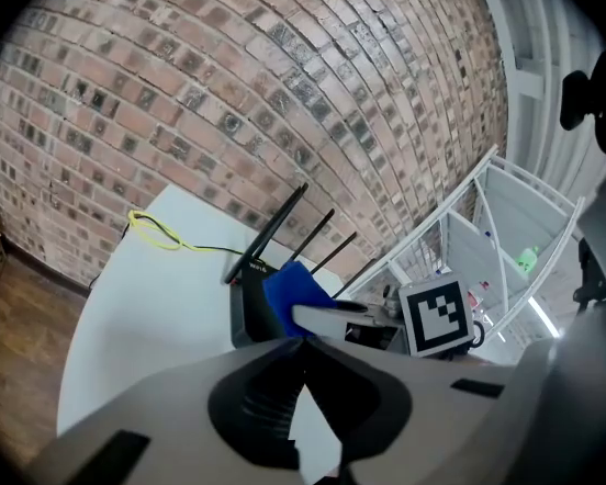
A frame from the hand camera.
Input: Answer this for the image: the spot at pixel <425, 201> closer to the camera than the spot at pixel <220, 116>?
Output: No.
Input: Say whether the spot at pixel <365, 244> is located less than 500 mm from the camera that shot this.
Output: No.
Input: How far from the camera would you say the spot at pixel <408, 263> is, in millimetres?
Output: 1114 mm.
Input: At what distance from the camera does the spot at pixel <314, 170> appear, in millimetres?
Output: 490 mm.
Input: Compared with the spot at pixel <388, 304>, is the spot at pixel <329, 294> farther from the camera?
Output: Yes.
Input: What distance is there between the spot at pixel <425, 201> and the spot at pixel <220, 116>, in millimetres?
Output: 936 mm.
